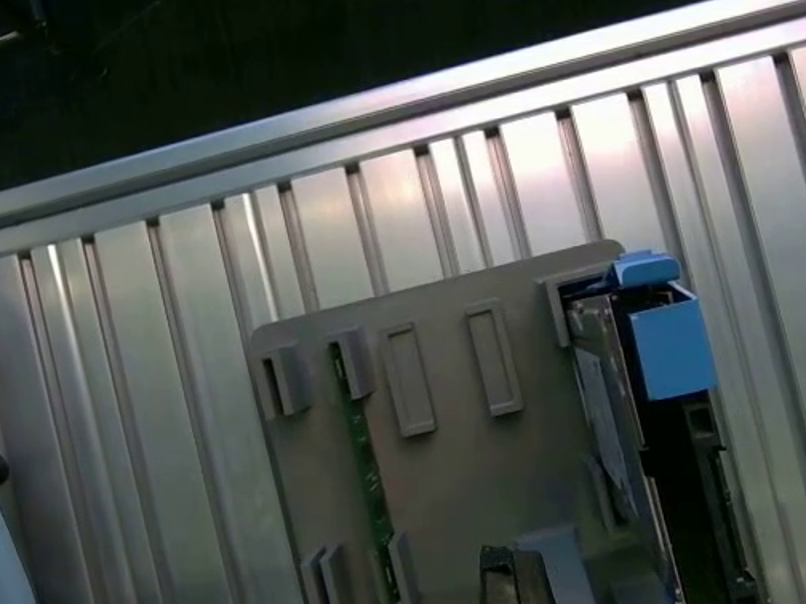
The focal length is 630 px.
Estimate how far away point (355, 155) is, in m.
0.347
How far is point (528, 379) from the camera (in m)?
0.330
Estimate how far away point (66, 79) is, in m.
1.183
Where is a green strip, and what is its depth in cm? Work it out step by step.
Position in the image: (383, 532)
Endpoints: (340, 347), (397, 601)
Apparent span = sqrt((397 - 340)^2 + (601 - 347)^2) = 260 px
Physical span: about 13.2 cm
Depth = focal length * physical span / apparent span = 630 * 13.2 / 260 = 32.0 cm
